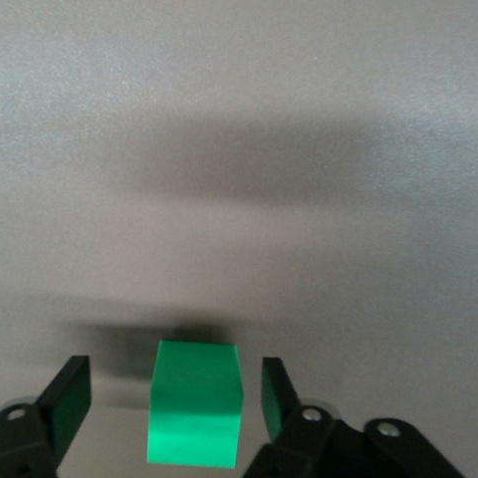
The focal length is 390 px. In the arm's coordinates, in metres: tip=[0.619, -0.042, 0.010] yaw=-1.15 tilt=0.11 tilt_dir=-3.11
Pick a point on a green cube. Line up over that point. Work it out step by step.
Green cube: pixel (195, 412)
Where the gripper would land: (175, 389)
Gap right in the picture ≈ 0.010 m
Gap up in the picture ≈ 0.009 m, ignoring height (the point only appears below the landing spot because of the viewpoint)
Picture right, in the arm's axes = (cos(yaw), sin(yaw)) = (cos(-1.15), sin(-1.15)) = (0.408, -0.913)
Picture up, in the arm's axes = (-sin(yaw), cos(yaw)) = (0.913, 0.408)
Move = gap right × picture right + gap up × picture up = 0.010 × (0.408, -0.913) + 0.009 × (0.913, 0.408) = (0.012, -0.005) m
Goal = tip + move = (0.619, -0.042) + (0.012, -0.005) = (0.631, -0.047) m
Length of the move = √(0.012² + (-0.005)²) = 0.013 m
Lined up before the move (within 0.02 m)? 0.013 < 0.02, so yes
